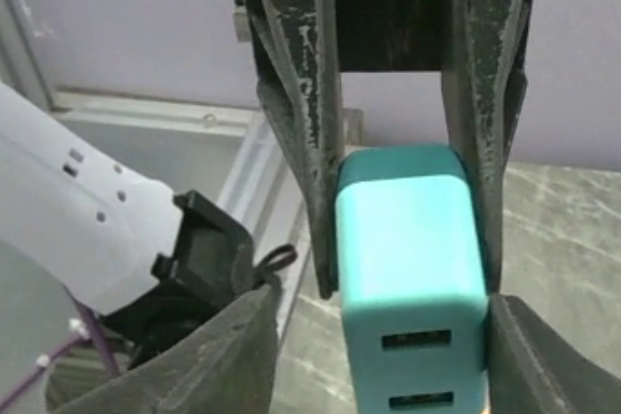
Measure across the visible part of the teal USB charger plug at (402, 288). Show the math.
Physical size: about 2.5 cm
Endpoints: (343, 294), (484, 281)
Apparent size = sqrt((484 - 343)^2 + (294 - 281)^2) = 142 px
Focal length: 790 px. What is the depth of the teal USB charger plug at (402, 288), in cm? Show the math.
Distance from the camera = focal length * physical size / apparent size = 790 * 2.5 / 142 = 13.9 cm
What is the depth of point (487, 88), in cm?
16.4
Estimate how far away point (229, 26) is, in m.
0.68
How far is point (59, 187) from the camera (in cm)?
37.6
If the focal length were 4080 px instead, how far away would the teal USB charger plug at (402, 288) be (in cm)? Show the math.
Distance from the camera = focal length * physical size / apparent size = 4080 * 2.5 / 142 = 71.8 cm
